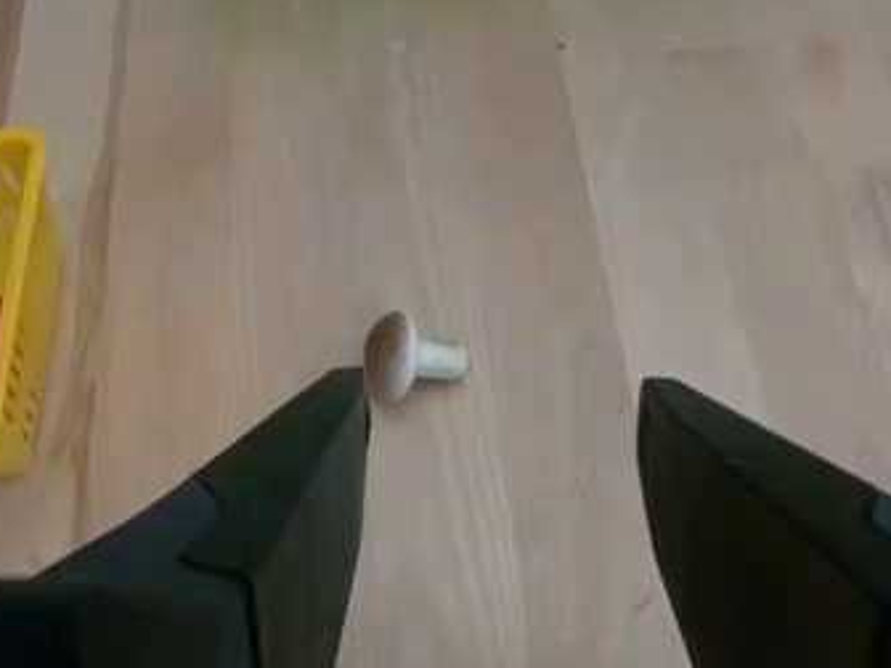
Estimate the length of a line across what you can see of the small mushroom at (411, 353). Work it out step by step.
Real size: about 2.5 cm
Edge pixels: (396, 311), (421, 381)
Apparent size = sqrt((421 - 396)^2 + (381 - 311)^2) = 74 px
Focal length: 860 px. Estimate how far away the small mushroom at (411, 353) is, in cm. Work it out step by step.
Depth = focal length * real size / apparent size = 860 * 2.5 / 74 = 29.1 cm
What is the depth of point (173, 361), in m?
0.308
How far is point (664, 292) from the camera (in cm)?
32.1
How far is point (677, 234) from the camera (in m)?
0.332
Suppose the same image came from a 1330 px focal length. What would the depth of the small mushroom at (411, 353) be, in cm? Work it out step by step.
Depth = focal length * real size / apparent size = 1330 * 2.5 / 74 = 44.9 cm
